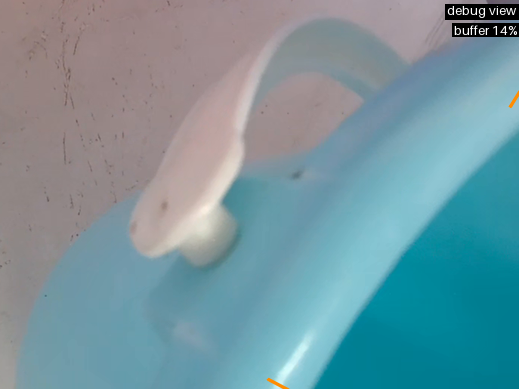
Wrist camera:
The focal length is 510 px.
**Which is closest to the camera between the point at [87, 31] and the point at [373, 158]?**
point at [373, 158]

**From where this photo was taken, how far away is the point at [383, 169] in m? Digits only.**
0.060

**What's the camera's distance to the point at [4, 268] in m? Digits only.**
0.276

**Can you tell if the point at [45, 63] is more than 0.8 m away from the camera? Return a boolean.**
False

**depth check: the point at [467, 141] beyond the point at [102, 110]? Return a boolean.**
False

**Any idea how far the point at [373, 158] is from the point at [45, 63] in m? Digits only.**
0.319

